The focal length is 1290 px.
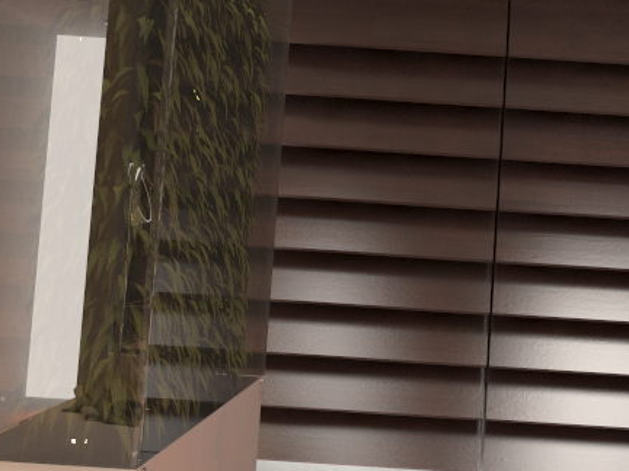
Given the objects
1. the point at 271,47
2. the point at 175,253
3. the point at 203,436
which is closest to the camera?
the point at 175,253

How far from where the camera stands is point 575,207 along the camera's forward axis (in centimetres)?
464

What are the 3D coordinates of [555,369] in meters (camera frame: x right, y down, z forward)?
(0.87, 0.49, 4.64)

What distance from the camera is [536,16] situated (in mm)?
4726

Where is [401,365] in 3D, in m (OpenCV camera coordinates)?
(0.32, 0.48, 4.79)

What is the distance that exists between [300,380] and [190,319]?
2.15m

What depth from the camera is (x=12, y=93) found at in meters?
2.37

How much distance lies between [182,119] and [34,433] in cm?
62

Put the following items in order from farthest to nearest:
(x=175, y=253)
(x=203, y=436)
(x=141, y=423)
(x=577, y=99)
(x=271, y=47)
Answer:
(x=577, y=99)
(x=271, y=47)
(x=203, y=436)
(x=175, y=253)
(x=141, y=423)

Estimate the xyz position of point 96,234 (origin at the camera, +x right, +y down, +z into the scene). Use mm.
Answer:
(-380, -4, 2348)

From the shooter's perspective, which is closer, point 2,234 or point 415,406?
point 2,234

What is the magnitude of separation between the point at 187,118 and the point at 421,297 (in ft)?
7.69

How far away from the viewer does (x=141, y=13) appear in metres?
2.34

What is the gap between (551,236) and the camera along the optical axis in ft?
15.4

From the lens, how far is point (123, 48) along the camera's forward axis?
2341 mm

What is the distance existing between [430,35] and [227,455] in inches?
79.6

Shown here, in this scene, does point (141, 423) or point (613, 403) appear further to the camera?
point (613, 403)

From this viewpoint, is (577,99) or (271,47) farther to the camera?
(577,99)

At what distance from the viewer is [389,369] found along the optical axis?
4787mm

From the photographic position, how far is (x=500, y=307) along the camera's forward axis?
184 inches

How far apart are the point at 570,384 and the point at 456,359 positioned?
0.43 m

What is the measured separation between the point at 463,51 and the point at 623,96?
24.2 inches

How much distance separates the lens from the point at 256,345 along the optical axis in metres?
3.60
